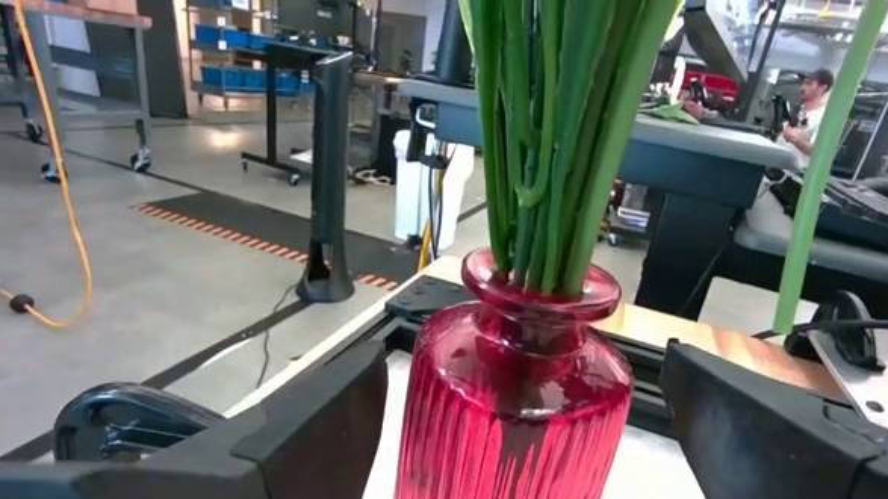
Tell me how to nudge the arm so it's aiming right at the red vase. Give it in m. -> Left by 0.003 metres, then down by 0.002 metres.
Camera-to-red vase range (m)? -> 0.099 metres.
